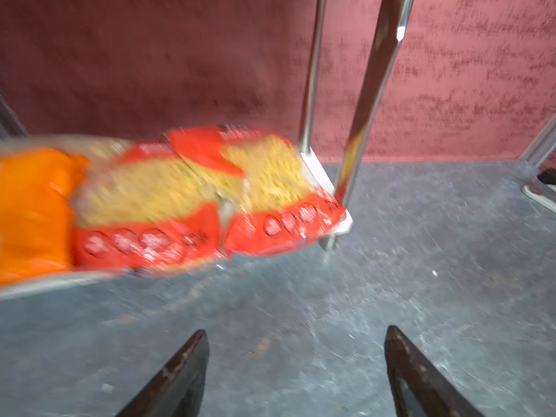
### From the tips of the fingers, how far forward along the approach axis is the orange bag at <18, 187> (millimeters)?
168 mm

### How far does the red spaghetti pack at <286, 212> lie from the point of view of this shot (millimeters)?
261 mm

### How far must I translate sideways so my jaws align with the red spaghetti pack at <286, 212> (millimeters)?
8 mm left

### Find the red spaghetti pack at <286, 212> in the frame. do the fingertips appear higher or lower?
lower

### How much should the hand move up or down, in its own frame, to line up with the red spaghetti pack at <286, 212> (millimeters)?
35 mm down

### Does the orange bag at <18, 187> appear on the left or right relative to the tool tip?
left

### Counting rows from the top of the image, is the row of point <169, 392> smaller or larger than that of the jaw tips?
larger

